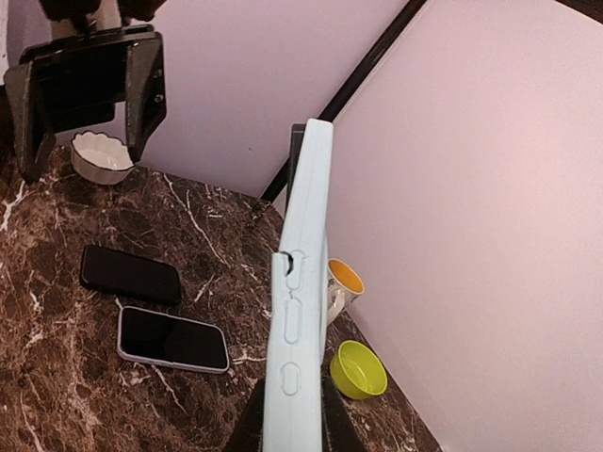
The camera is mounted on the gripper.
nearer of the spot at pixel [524, 371] and the spot at pixel [156, 150]: spot at pixel [524, 371]
the spot at pixel [230, 364] z-depth (centimetres): 41.5
the spot at pixel [156, 150] distance from the spot at pixel [487, 371] (centimetres): 87.6
the spot at pixel [448, 28] depth (centimetres): 68.6
the spot at pixel [429, 52]/the spot at pixel [513, 253] closer to camera: spot at pixel [513, 253]
the spot at pixel [487, 371] camera depth (centimetres): 51.9
